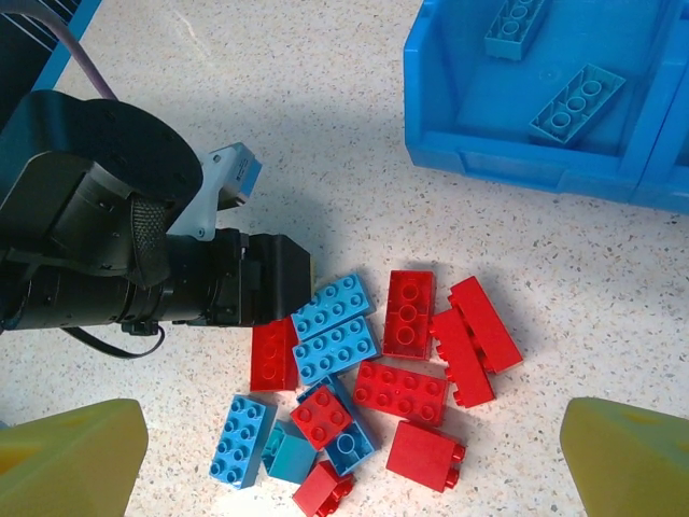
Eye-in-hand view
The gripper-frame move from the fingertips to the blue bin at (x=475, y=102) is 0.108 m right, 0.036 m up and 0.318 m forward.
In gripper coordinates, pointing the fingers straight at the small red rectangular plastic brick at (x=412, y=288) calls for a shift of 0.047 m right and 0.083 m down.
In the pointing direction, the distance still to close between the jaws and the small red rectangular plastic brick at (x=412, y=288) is 0.205 m.
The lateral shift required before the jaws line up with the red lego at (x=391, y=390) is 0.030 m right.
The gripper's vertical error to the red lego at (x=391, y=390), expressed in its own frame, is 0.140 m down.
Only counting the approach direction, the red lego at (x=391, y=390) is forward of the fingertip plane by 0.159 m.
